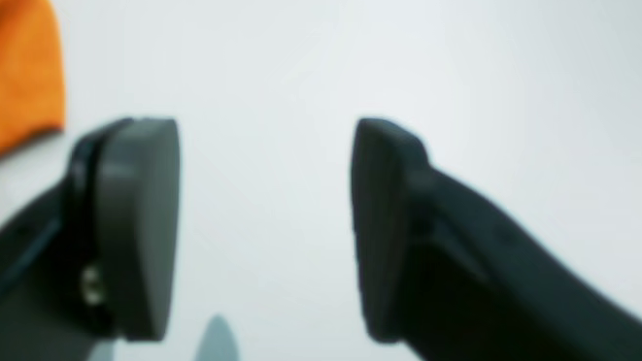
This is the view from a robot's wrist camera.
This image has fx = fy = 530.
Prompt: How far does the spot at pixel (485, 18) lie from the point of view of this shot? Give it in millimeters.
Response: 236 mm

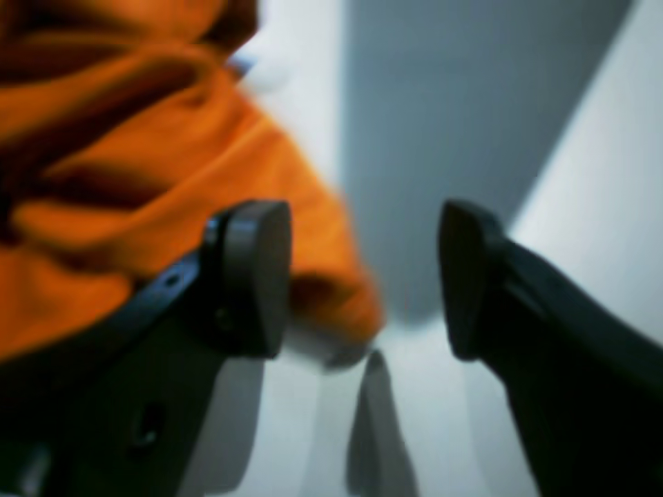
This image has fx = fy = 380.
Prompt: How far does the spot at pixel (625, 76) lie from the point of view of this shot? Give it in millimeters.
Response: 202 mm

